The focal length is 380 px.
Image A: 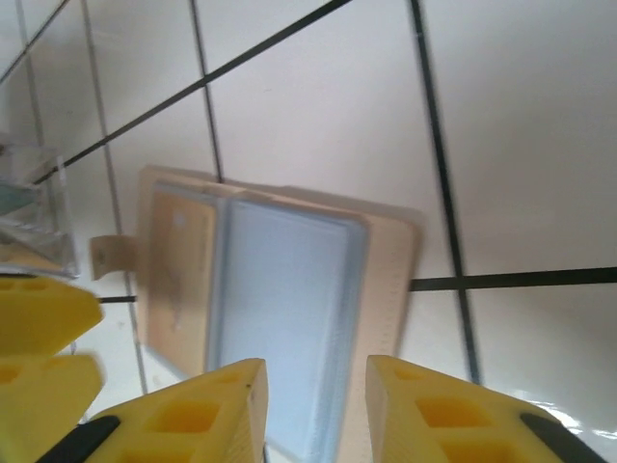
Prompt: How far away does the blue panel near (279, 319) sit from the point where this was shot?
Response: 15.2 cm

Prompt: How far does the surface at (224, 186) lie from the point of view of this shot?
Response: 17.2 cm

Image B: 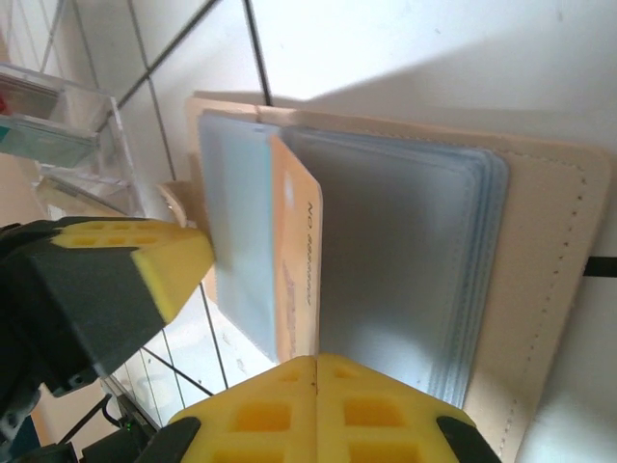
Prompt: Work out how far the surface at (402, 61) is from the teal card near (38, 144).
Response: 23.8 cm

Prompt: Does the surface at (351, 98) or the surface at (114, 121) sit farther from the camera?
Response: The surface at (114, 121)

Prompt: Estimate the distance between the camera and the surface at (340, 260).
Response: 11.4 cm

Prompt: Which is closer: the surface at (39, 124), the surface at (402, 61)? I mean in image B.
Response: The surface at (402, 61)

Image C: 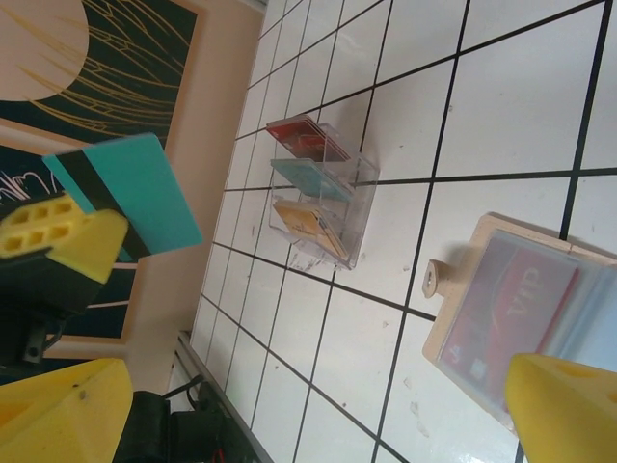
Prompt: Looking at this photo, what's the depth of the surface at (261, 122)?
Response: 62.8 cm

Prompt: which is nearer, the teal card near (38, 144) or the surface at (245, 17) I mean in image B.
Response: The surface at (245, 17)

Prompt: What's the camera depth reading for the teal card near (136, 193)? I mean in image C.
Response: 20.9 cm

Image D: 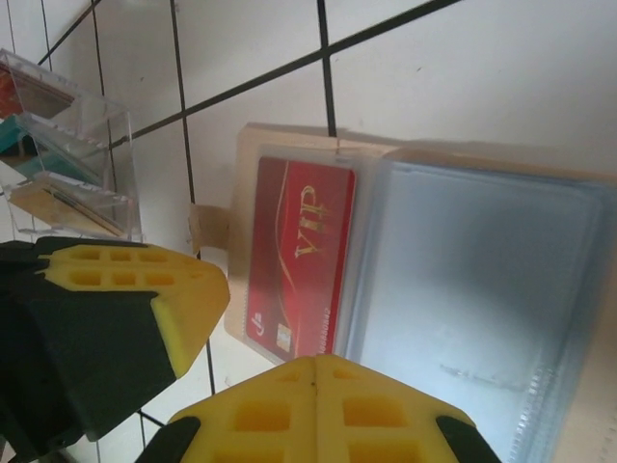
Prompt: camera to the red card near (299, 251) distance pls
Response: 15.5 cm

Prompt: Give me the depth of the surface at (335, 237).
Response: 14.1 cm

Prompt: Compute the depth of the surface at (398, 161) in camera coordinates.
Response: 13.0 cm

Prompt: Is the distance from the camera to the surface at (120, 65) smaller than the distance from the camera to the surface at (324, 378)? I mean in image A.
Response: Nope

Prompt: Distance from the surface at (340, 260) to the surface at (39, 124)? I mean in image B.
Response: 22.2 cm

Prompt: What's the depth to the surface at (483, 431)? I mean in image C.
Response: 21.7 cm

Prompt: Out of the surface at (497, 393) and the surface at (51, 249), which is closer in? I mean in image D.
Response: The surface at (497, 393)

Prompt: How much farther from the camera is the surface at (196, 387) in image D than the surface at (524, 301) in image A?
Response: 12.5 cm

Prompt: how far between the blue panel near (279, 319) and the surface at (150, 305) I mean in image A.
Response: 9.9 cm

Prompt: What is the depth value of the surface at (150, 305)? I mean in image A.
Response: 21.4 cm

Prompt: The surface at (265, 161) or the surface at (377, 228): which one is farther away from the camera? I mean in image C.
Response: The surface at (265, 161)

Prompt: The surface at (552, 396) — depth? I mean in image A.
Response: 10.3 cm

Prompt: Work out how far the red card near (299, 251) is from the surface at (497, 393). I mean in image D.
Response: 8.4 cm

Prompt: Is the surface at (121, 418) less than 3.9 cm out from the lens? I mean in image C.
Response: Nope

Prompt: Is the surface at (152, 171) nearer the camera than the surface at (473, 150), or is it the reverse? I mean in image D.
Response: The surface at (473, 150)

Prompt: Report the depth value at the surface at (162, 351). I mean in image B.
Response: 32.0 cm

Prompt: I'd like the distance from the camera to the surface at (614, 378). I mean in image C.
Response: 7.5 cm

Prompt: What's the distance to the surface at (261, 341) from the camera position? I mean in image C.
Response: 47.1 cm

